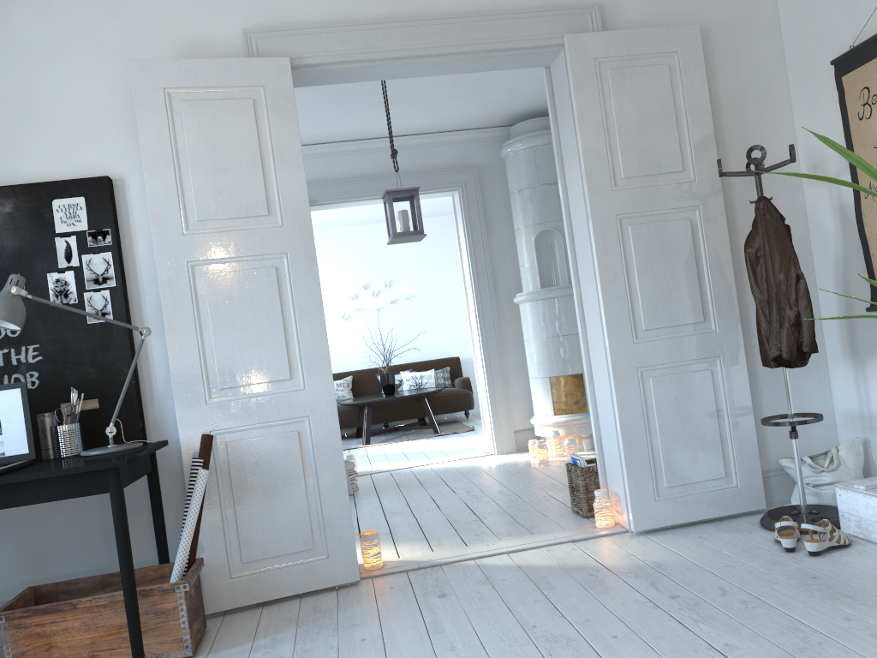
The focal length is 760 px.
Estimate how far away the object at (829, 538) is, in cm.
298.1
